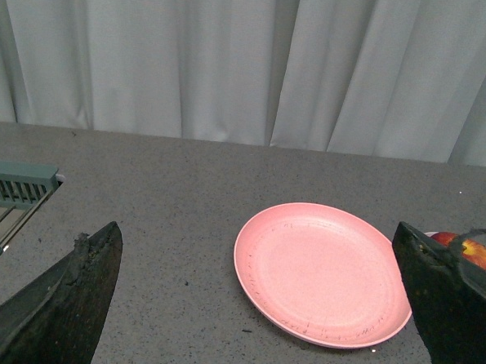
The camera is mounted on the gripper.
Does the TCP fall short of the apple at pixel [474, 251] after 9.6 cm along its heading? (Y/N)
Y.
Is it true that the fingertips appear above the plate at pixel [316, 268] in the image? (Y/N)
Y.
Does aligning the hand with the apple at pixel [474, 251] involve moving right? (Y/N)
Y.
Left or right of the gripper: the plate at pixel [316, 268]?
Right, no doubt.
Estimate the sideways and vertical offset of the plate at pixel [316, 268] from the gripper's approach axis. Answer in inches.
It's 4.5 in to the right and 10.3 in down.
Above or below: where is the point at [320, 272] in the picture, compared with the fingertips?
In the picture, the point at [320, 272] is below the fingertips.
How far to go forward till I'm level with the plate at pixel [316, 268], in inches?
9.3 in more.
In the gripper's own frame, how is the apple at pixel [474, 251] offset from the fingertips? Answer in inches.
The TCP reaches the apple at pixel [474, 251] after a tool-frame translation of 11.3 in to the right, 8.1 in down and 8.1 in forward.
